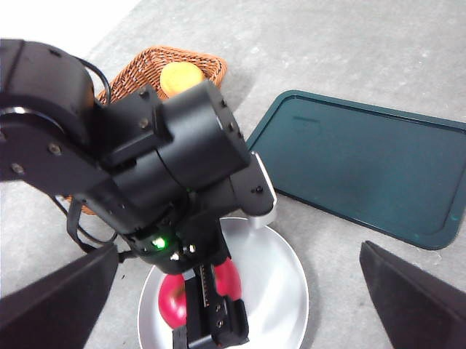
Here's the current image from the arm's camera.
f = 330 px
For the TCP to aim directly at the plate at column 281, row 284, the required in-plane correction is 0.043 m right and 0.157 m down.
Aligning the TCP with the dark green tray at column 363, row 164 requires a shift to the right.
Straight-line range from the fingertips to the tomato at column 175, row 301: 0.209 m.
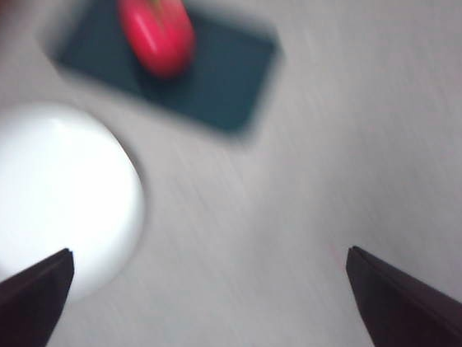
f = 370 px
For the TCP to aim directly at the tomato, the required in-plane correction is 0.056 m left and 0.073 m up.
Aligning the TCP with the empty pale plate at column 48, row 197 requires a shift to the left.
